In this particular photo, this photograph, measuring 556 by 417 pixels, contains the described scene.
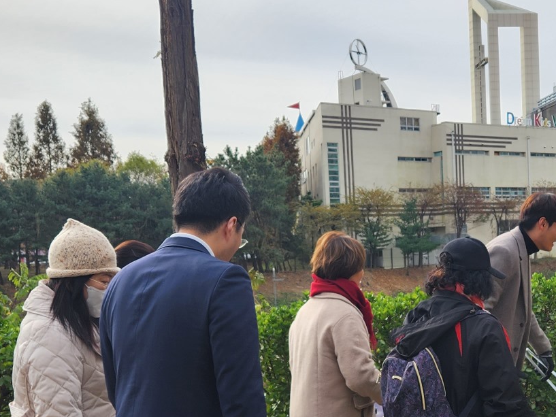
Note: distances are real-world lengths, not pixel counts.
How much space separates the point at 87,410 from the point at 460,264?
173cm

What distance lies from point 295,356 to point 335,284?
0.46 metres

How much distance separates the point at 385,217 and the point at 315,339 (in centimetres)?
5885

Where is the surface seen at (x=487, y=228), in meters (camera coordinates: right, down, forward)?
(18.08, 1.65, 67.93)

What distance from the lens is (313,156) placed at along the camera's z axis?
235 ft

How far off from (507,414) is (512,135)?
7115 cm

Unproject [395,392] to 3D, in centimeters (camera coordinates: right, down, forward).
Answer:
(51, 80, 343)

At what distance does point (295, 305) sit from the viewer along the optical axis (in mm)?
8453

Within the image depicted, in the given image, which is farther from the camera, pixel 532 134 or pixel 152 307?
pixel 532 134

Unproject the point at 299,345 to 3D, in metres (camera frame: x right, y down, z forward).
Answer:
(0.11, 0.74, 4.28)

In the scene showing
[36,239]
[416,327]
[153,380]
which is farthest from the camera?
[36,239]

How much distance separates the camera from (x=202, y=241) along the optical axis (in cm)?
311

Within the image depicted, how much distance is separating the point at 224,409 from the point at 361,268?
159 centimetres

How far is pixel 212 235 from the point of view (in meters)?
3.13

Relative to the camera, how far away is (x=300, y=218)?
5954 cm

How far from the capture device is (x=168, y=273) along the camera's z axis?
9.50ft

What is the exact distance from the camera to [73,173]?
181 ft

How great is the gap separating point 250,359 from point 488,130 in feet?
229

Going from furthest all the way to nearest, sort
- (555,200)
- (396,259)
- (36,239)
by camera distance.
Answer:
(396,259) > (36,239) > (555,200)

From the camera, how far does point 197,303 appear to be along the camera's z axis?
2808 mm

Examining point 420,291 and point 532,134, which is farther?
point 532,134

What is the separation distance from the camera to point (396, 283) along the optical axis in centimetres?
5726

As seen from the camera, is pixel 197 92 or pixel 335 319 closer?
pixel 335 319
